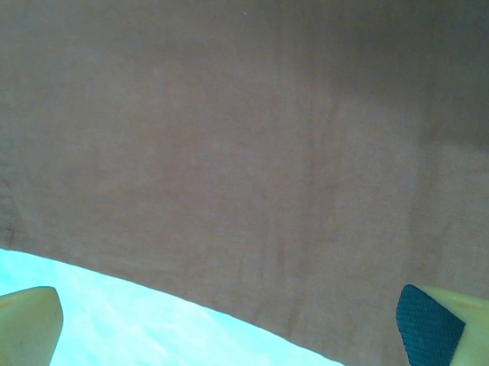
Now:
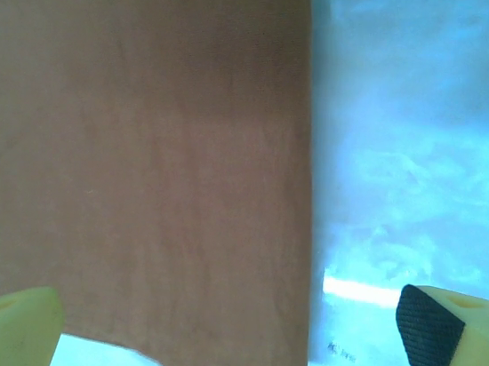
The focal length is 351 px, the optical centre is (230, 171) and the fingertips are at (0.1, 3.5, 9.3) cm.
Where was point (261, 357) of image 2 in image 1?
[363, 330]
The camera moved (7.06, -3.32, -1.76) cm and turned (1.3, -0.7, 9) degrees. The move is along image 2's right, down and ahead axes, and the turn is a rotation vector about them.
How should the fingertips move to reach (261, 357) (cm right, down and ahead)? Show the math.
Same point in image 1: (363, 330)
Lens distortion: small
Corrected for the turn = (363, 330) rotated by (-1.3, 0.7, -9) degrees = (394, 317)
Disparity in x = 394 - 261 = 133 px
Pixels from centre = 394 - 230 = 164 px
Depth = (focal length * move right - pixels from centre * move ahead) / disparity = (351 * 7.06 - 164 * (-1.76)) / 133 = (2478.06 - (-288.64)) / 133 = 2766.7 / 133 = 20.8 cm
Right of the camera = (x - centre x) * depth / focal length = (261 - 230) * 20.8 / 351 = 1.8 cm
Down from the camera = (y - centre y) * depth / focal length = (357 - 171) * 20.8 / 351 = 11.0 cm
From the fingertips = (right, down, depth) - fingertips = (1.8, 11.0, 20.8) - (0.1, 3.5, 9.3) = (1.7, 7.5, 11.5) cm
Is that point where the fingertips would close? no
